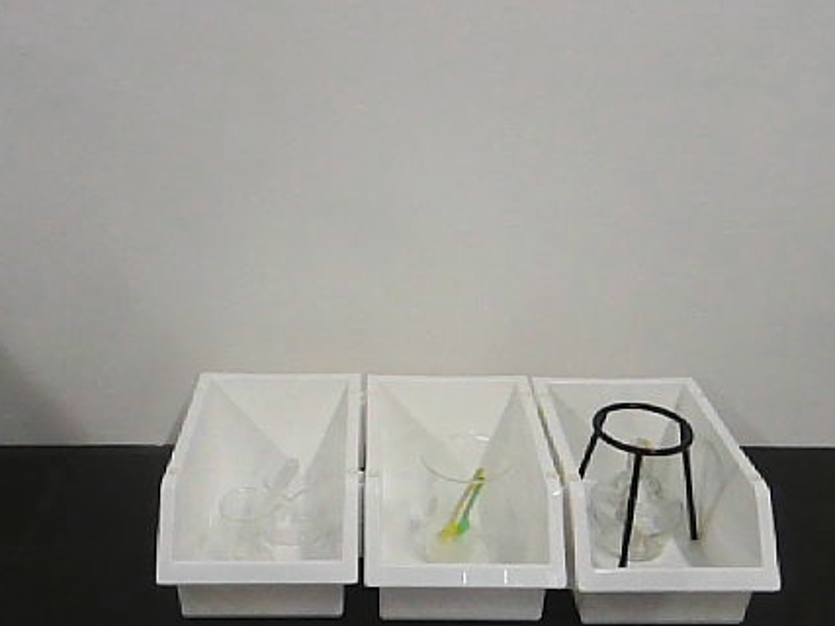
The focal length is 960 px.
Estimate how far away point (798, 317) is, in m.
0.97
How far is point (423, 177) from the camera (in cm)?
90.0
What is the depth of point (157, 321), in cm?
95.6
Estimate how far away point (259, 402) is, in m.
0.92
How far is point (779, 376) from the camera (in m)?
0.99
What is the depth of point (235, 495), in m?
0.93
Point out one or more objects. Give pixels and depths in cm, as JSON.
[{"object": "glass beaker in middle bin", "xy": [460, 515], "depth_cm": 83.4}, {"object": "glass alcohol burner", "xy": [611, 466], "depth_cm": 93.9}, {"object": "green plastic spatula", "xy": [464, 527], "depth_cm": 84.7}, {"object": "glassware in left bin", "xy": [263, 517], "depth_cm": 87.9}, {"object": "black metal tripod stand", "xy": [599, 415], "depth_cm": 91.0}]
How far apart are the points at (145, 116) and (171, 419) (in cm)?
31.0
